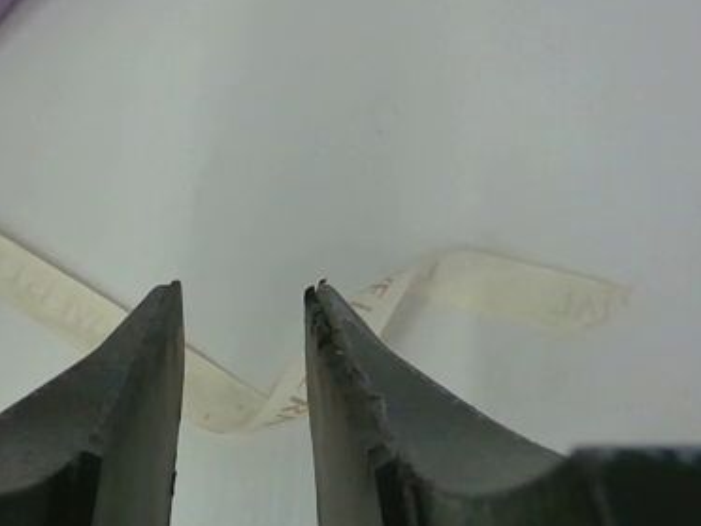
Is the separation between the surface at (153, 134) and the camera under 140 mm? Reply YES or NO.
NO
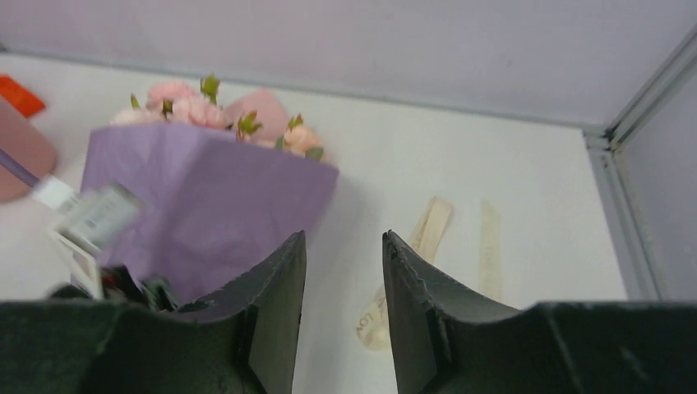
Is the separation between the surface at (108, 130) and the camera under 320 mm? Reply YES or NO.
NO
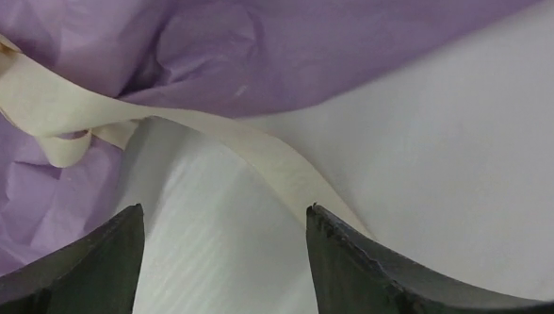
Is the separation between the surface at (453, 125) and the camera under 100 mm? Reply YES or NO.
NO
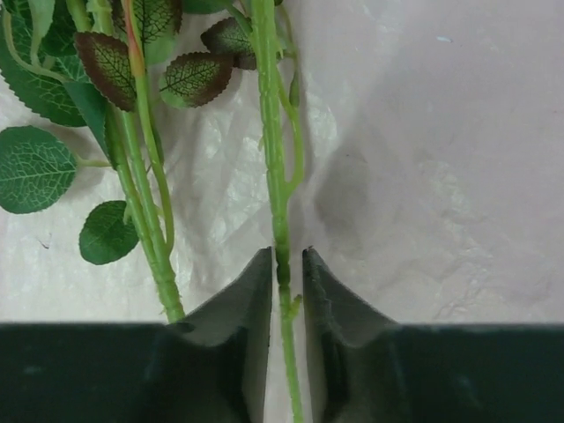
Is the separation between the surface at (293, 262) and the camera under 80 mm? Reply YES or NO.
NO
